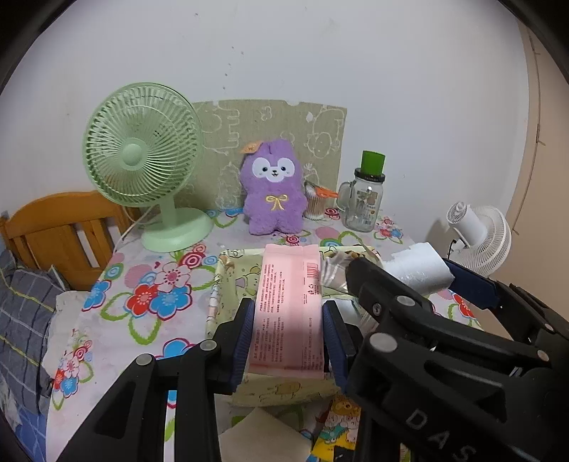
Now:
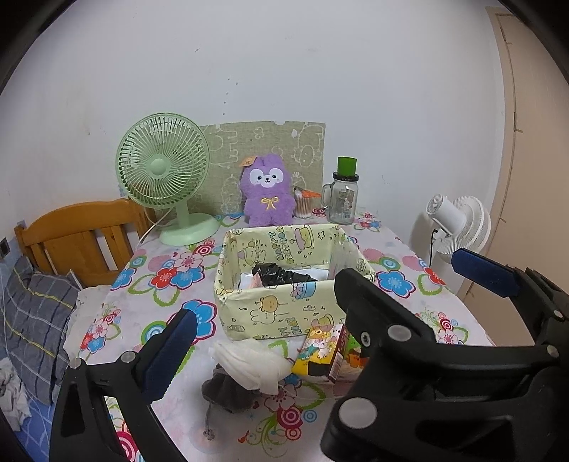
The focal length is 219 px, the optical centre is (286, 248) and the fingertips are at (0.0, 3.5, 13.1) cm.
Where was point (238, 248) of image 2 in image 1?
[236, 275]
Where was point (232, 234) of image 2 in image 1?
[229, 257]
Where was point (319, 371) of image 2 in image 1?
[347, 458]
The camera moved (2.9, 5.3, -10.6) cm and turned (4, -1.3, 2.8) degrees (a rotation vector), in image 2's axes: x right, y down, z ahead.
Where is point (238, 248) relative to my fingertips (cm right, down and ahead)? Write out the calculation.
Same point in image 1: (236, 275)
Lens distortion: small
With the camera's turn undone = (236, 275) rotated by (-4, 1.3, -2.8) degrees = (242, 293)
Disparity in y = 293 − 248 = 45 px
Pixels from centre = 293 − 248 = 45 px
Depth = (focal length × move down − pixels from centre × move ahead) / disparity = (219 × 5.3 − 45 × (-10.6)) / 45 = (1160.7 − (-477)) / 45 = 1637.7 / 45 = 36.4 cm
Right of the camera ≈ -8.2 cm
Down from the camera ≈ 0.0 cm
From the fingertips = (right, down, depth) − fingertips = (-8.2, 0.0, 36.4) − (0.0, 3.5, 13.1) = (-8.2, -3.5, 23.3) cm
Would closing now pinch that exact spot? no
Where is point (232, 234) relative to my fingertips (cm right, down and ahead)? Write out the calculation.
Same point in image 1: (229, 257)
Lens distortion: small
With the camera's turn undone = (229, 257) rotated by (-4, 1.3, -2.8) degrees = (235, 275)
Disparity in y = 275 − 234 = 41 px
Pixels from centre = 275 − 248 = 27 px
Depth = (focal length × move down − pixels from centre × move ahead) / disparity = (219 × 5.3 − 27 × (-10.6)) / 41 = (1160.7 − (-286.2)) / 41 = 1446.9 / 41 = 35.3 cm
Right of the camera ≈ -8.9 cm
Down from the camera ≈ -2.4 cm
From the fingertips = (right, down, depth) − fingertips = (-8.9, -2.4, 35.3) − (0.0, 3.5, 13.1) = (-8.9, -5.9, 22.2) cm
Would closing now pinch that exact spot? no
